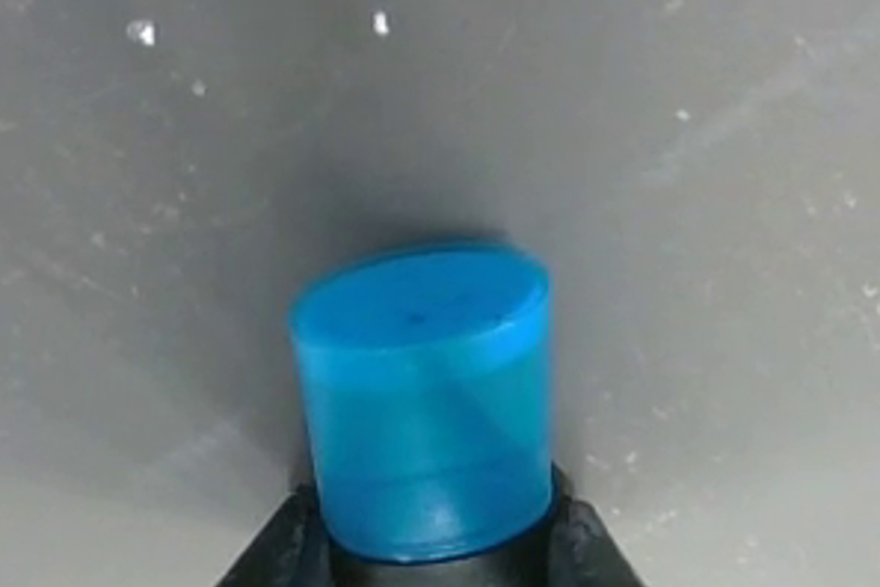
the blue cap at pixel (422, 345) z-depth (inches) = 4.3
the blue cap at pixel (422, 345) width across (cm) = 2.5
